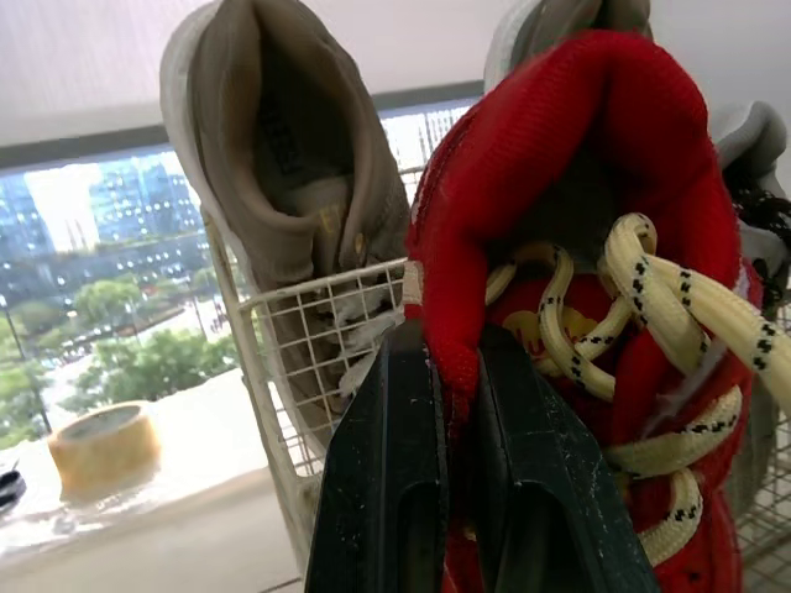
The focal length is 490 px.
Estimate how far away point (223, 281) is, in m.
0.178
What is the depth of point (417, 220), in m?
0.092
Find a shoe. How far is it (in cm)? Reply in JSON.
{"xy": [581, 172], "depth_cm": 8.8}
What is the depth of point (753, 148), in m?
0.168
